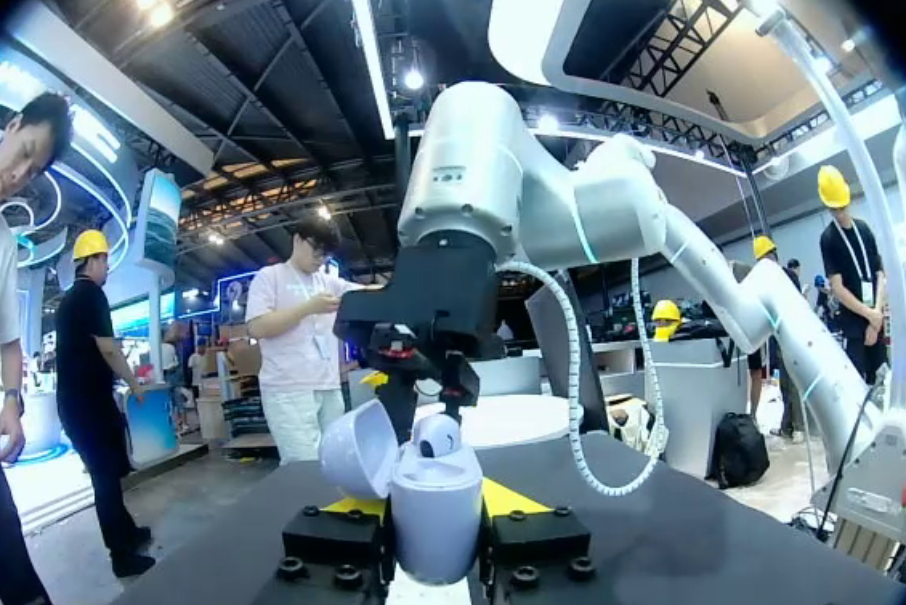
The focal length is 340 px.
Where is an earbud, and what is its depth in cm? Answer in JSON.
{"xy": [436, 434], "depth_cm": 9.6}
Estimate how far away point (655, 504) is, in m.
0.31
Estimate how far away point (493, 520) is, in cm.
8.2
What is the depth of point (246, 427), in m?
2.95
